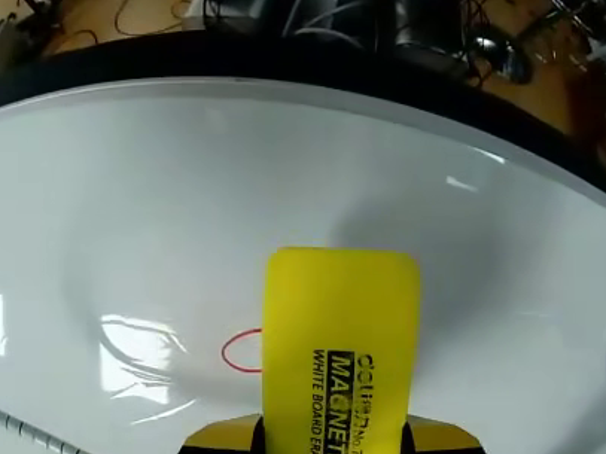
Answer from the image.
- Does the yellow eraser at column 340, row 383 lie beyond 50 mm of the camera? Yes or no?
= Yes.
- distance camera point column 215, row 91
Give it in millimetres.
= 187
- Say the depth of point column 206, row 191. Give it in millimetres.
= 179
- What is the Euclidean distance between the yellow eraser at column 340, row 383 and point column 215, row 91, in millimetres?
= 184
